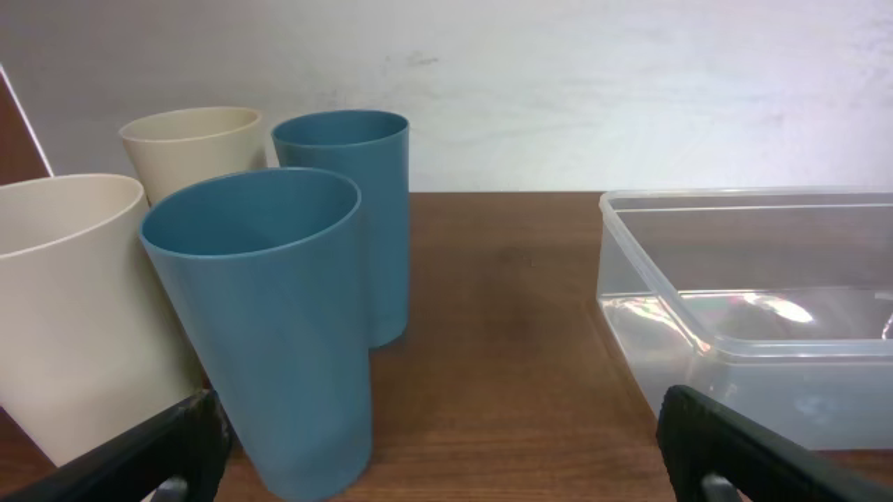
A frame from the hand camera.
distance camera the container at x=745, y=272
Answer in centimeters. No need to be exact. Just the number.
40
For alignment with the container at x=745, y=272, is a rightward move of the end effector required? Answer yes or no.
Yes
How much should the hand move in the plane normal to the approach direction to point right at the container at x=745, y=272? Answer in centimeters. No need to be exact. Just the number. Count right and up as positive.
(27, -12)
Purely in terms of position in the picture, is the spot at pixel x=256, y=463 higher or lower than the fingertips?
Lower
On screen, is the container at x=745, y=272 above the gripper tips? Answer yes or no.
Yes
